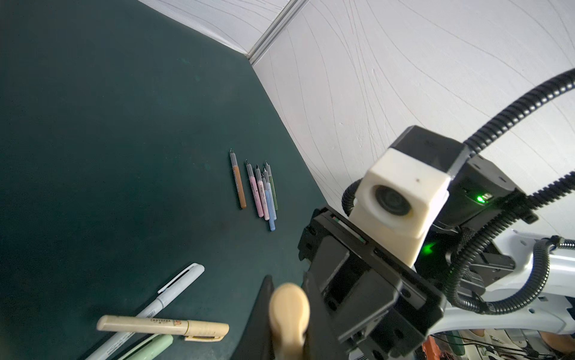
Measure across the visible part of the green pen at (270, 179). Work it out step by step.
True size ≈ 11.6 cm
Edges: (266, 161), (277, 209)
Size in the image = √((277 - 266)² + (209 - 161)²) = 49 px
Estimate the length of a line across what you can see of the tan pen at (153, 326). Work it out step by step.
True size ≈ 13.3 cm
Edges: (97, 322), (226, 333)
Size in the image = √((226 - 97)² + (333 - 322)²) = 129 px
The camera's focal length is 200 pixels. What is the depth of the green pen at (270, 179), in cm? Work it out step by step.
Distance from the camera = focal length · true size / size in the image = 200 · 11.6 / 49 = 47.3 cm
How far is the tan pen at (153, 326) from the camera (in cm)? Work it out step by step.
Distance from the camera = focal length · true size / size in the image = 200 · 13.3 / 129 = 20.6 cm
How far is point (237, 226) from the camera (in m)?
0.349
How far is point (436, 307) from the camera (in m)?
0.124
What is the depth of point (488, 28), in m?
0.475
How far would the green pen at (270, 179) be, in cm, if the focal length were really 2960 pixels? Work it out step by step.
Distance from the camera = focal length · true size / size in the image = 2960 · 11.6 / 49 = 700.7 cm
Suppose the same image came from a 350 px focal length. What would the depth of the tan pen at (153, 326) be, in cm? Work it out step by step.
Distance from the camera = focal length · true size / size in the image = 350 · 13.3 / 129 = 36.1 cm
